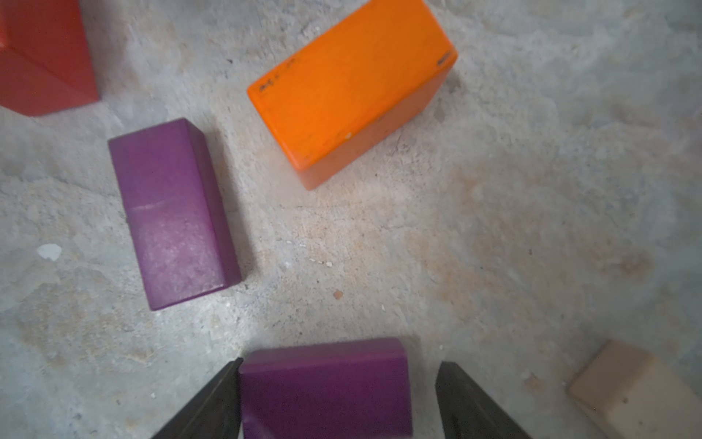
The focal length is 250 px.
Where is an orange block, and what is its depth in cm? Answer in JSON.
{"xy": [354, 87], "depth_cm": 7.4}
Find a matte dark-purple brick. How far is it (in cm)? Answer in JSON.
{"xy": [327, 391], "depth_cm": 8.6}
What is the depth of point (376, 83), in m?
0.074
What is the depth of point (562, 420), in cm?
10.2
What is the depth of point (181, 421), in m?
0.061
